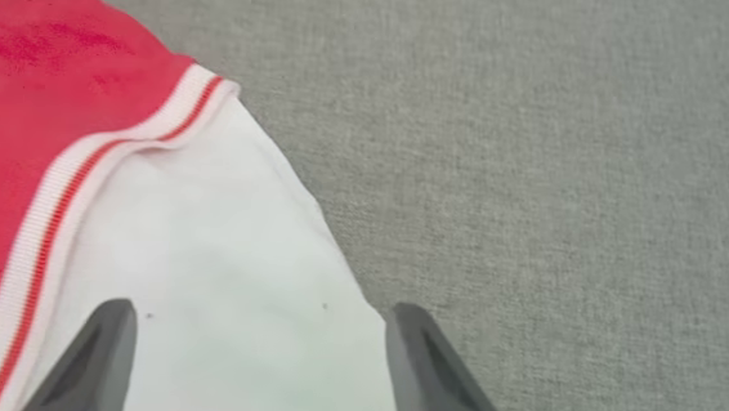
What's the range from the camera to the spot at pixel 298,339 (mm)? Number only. 152
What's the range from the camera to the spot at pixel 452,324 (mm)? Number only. 179
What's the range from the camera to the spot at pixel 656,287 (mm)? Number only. 198
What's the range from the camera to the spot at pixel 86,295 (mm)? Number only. 147
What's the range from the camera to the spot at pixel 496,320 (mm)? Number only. 182
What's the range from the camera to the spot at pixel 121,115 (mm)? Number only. 170
